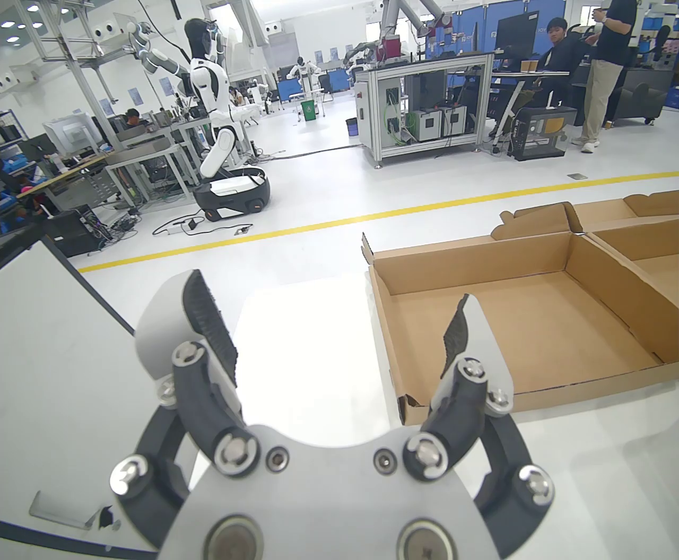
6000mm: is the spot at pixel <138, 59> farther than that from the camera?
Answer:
nope
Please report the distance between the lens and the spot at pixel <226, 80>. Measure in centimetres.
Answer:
Maybe 203.5cm.
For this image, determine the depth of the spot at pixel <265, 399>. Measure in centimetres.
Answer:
It's about 32.6cm away.
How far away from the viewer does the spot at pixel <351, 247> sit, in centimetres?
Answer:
184.6cm, roughly.
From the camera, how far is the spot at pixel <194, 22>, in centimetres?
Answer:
Its depth is about 174.0cm.
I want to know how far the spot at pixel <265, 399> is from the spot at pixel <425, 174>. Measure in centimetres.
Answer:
The distance is about 278.0cm.
